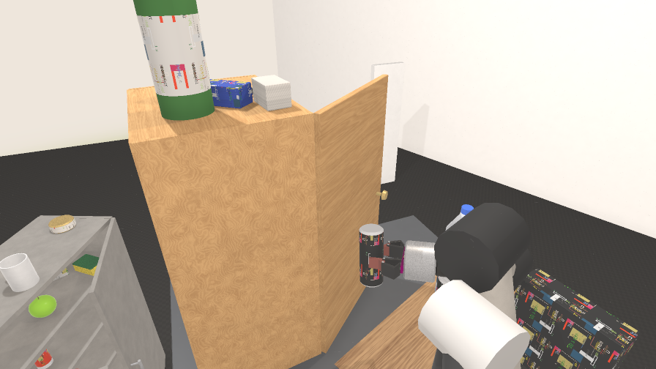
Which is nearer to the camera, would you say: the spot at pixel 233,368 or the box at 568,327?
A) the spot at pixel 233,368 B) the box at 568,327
B) the box at 568,327
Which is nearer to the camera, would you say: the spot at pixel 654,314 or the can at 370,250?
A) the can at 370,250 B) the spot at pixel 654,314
A) the can at 370,250
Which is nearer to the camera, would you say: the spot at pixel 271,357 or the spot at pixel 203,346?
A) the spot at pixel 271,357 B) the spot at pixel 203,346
B) the spot at pixel 203,346
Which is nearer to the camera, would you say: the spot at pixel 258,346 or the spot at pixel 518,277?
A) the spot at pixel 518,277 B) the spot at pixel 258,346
A) the spot at pixel 518,277
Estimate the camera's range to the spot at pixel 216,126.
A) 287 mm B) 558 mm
B) 558 mm
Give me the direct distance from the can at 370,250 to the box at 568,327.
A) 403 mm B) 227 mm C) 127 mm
A) 403 mm
